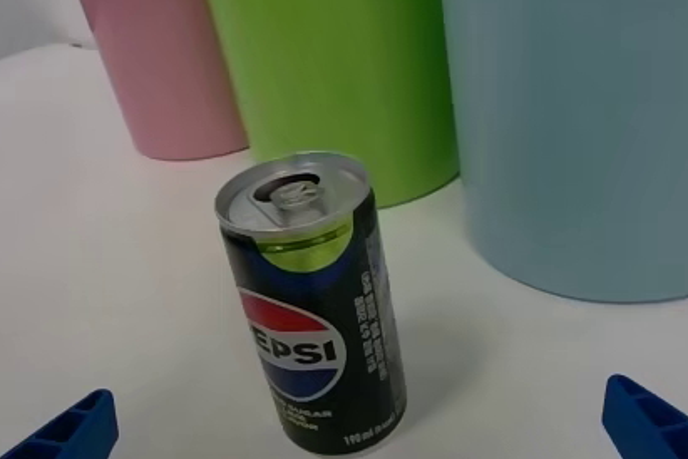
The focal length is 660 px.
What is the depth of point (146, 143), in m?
0.529
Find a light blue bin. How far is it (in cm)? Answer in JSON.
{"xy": [606, 10], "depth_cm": 23.8}
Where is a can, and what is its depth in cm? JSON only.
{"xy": [312, 297], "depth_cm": 20.8}
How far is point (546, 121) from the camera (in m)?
0.272
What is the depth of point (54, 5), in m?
0.882
